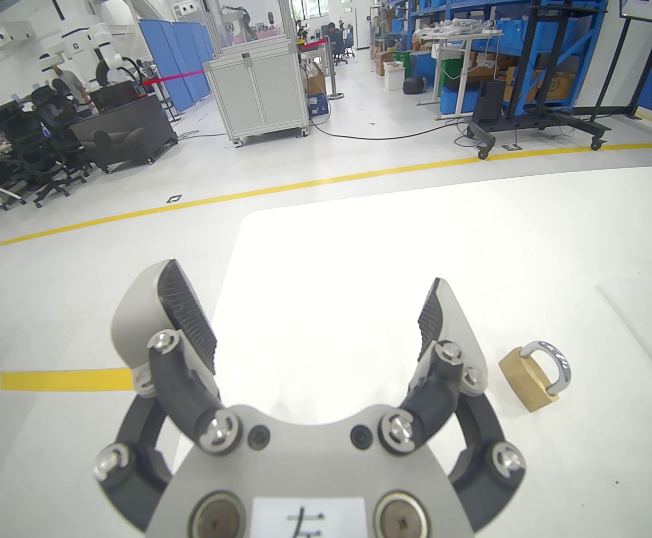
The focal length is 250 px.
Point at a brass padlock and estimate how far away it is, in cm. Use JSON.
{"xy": [529, 375], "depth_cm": 19.1}
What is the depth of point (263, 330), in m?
0.288
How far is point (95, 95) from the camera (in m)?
2.991
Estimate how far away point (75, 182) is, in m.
3.475
